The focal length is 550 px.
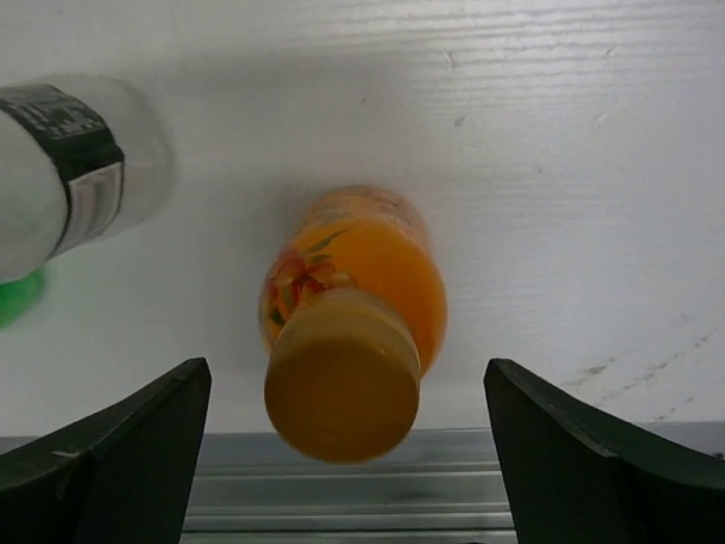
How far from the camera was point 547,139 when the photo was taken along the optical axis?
0.222m

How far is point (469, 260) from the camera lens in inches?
9.47

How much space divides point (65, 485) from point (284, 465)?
22.1cm

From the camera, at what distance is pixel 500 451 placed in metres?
0.135

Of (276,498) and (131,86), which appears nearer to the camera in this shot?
(131,86)

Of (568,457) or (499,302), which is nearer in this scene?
(568,457)

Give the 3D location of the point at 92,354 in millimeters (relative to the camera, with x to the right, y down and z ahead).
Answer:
(-133, 41, 266)

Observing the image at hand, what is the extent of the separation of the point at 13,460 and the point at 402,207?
165 mm

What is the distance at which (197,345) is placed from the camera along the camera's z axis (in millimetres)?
261

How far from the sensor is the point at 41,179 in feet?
0.480

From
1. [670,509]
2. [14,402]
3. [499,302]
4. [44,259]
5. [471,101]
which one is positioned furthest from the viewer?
[14,402]

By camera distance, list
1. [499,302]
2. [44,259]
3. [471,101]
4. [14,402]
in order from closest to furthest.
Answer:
[44,259], [471,101], [499,302], [14,402]

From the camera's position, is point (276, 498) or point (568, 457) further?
point (276, 498)

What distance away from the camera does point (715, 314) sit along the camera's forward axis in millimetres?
243

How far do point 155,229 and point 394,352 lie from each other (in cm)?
15.6

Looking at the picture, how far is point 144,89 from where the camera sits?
0.732ft

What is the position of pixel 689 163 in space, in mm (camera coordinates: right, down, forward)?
(131, -43, 223)

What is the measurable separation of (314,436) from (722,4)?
210 millimetres

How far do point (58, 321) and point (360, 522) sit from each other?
0.609 ft

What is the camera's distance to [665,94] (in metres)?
0.215

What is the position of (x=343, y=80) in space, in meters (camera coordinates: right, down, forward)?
(-0.008, -0.075, 0.219)

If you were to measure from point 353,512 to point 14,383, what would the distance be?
0.187m

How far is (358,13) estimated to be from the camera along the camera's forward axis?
0.210 m
